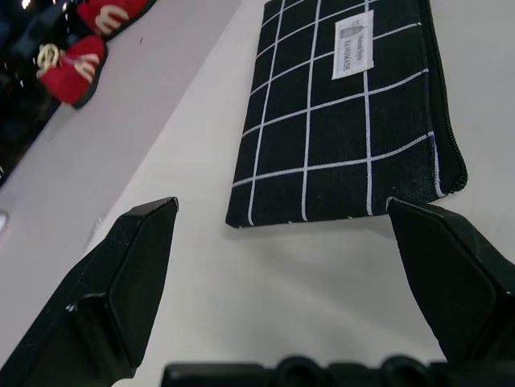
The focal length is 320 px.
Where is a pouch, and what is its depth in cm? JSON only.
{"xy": [338, 121], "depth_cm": 18.6}
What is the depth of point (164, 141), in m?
0.310
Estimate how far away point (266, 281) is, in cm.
17.6
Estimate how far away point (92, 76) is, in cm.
53.0
